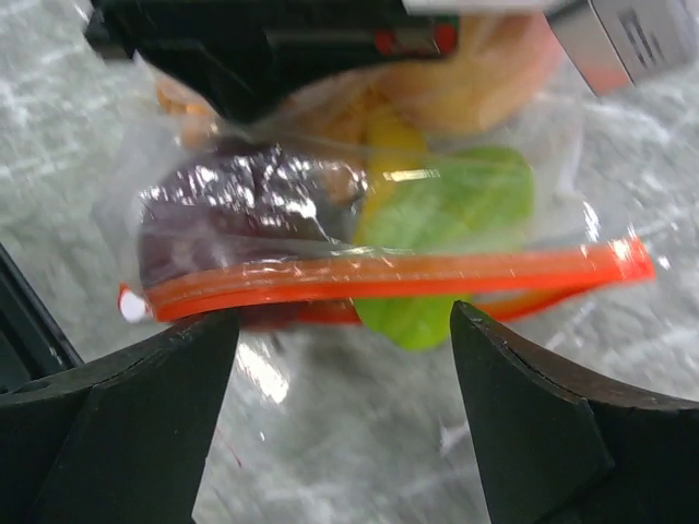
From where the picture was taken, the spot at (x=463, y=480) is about 20 cm away.
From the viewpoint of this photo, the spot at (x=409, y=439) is 20 cm away.
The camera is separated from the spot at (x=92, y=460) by 7 cm.
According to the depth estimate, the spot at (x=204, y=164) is 19 cm from the camera.
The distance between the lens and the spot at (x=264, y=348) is 21 cm.
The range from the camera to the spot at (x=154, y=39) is 12 cm.
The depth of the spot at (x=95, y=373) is 8 cm.
